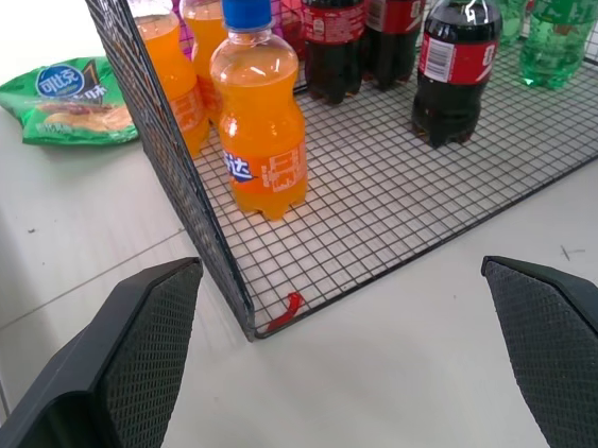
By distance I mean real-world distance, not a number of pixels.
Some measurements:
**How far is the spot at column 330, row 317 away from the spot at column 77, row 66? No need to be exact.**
440 mm

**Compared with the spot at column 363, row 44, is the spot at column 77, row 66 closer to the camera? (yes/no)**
No

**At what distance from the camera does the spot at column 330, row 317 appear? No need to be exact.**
261 mm

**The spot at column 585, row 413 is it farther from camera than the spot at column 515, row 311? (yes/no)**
No

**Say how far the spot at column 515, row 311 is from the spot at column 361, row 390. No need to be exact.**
155 mm

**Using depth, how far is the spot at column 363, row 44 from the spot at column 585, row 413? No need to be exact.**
414 mm

